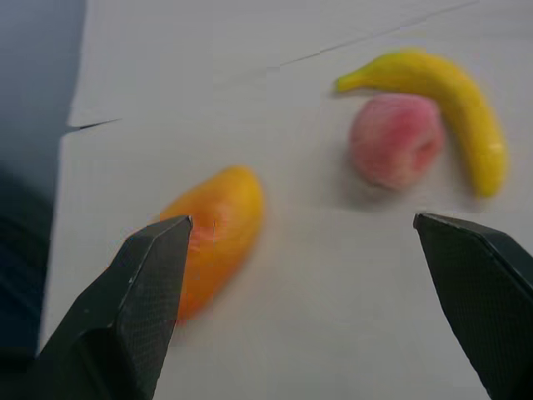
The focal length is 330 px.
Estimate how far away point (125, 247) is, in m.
0.072
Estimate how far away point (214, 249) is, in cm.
18.7
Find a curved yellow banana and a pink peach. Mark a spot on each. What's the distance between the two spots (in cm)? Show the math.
Curved yellow banana: at (413, 71), depth ≈ 25.2 cm
Pink peach: at (396, 133), depth ≈ 19.5 cm
Offset in the image plane ≈ 7.0 cm
Depth offset = 25.2 − 19.5 = 5.7 cm
Distance = √(offset in the image plane² + depth offset²) = √(7.0² + 5.7²) = 9.0 cm
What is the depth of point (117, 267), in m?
0.066
